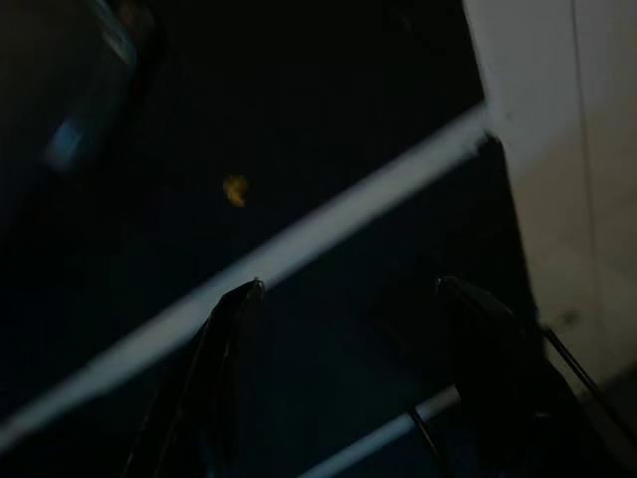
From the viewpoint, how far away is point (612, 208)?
3.058 feet

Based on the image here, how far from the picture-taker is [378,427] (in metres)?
1.024

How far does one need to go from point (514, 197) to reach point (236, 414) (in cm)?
88.0

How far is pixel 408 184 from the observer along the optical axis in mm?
750

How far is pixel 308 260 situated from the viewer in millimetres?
759

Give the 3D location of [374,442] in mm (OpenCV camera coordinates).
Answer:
(145, 548, 1045)

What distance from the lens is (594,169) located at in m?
0.873

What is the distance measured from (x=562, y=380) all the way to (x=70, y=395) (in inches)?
36.72

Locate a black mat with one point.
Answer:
[298, 119]

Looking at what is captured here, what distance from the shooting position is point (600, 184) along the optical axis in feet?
2.927

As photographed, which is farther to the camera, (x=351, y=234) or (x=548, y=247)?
(x=548, y=247)

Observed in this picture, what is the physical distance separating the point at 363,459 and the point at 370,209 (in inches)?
28.22

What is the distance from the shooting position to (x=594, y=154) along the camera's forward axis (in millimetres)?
859

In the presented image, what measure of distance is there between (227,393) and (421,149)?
2.323 ft

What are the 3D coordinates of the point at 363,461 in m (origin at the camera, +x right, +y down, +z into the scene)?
(0.119, 0.609, 1.066)

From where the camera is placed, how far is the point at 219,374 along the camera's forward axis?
76 mm
